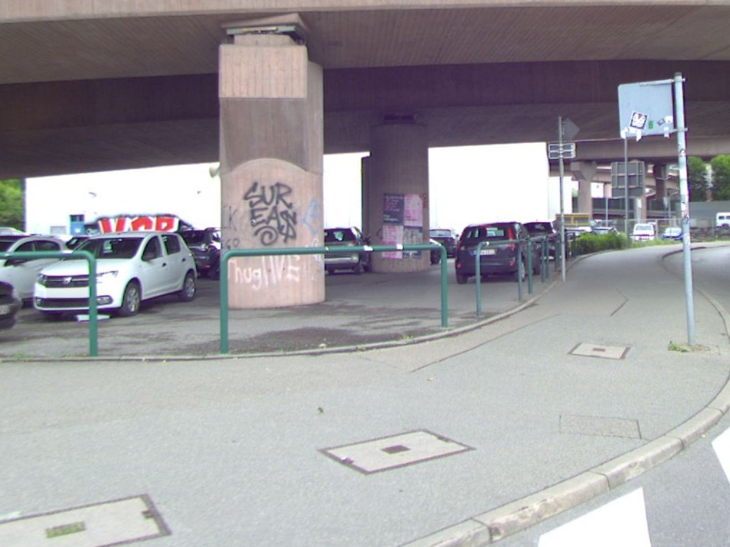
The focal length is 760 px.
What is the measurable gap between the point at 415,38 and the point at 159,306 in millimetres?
7409

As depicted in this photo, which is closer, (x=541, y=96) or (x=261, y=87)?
(x=261, y=87)

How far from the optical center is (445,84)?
24.3 meters

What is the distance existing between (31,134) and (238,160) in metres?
14.1

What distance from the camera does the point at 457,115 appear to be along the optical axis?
2633 cm

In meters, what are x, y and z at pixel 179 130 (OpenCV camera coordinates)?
(-6.23, -4.66, 25.87)

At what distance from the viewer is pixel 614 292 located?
46.3ft

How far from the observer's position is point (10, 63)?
15382 millimetres

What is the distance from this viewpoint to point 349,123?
2644 cm

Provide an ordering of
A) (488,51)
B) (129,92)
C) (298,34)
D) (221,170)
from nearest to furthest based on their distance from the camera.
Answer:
1. (298,34)
2. (221,170)
3. (488,51)
4. (129,92)

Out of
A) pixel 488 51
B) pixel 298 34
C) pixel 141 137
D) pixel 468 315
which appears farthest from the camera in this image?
pixel 141 137

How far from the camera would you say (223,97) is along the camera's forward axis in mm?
13025

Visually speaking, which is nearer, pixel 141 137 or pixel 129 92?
pixel 129 92

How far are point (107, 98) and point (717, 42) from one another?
1763cm

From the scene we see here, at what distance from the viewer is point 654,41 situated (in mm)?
16286

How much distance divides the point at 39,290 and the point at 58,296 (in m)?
0.45

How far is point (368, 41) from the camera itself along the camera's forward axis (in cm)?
1496

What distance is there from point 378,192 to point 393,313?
525 inches

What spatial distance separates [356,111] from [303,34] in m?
10.7

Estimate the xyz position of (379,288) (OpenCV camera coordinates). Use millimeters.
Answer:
(354, 320, 17784)

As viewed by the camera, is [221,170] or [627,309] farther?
[221,170]

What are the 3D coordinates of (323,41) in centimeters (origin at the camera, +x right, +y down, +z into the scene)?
(-82, -441, 1482)

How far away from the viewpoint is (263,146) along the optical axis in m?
13.8
